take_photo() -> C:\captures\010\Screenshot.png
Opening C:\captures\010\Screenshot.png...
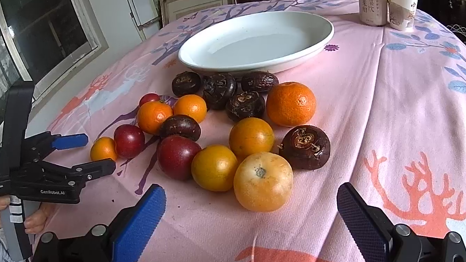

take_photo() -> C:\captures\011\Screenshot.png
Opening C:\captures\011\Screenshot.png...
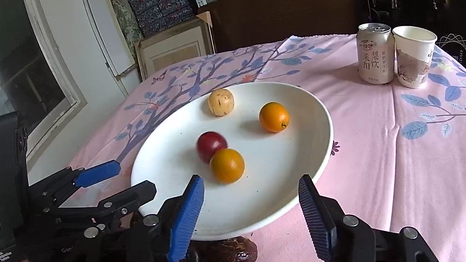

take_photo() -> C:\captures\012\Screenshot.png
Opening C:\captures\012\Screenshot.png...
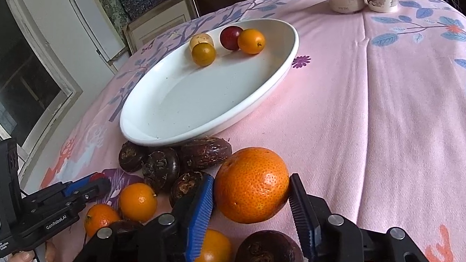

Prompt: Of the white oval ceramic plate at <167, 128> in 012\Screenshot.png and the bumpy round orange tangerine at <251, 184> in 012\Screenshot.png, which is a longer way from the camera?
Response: The white oval ceramic plate is further away.

